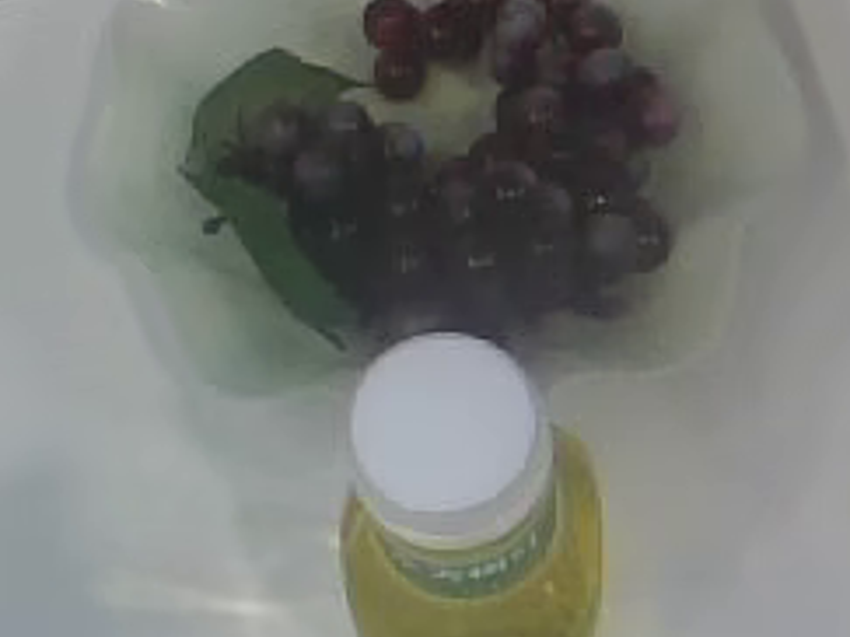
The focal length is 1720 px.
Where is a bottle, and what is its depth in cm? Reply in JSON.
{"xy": [473, 512], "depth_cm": 33.2}
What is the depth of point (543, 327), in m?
0.520
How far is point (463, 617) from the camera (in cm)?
38.4
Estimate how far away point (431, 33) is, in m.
0.576
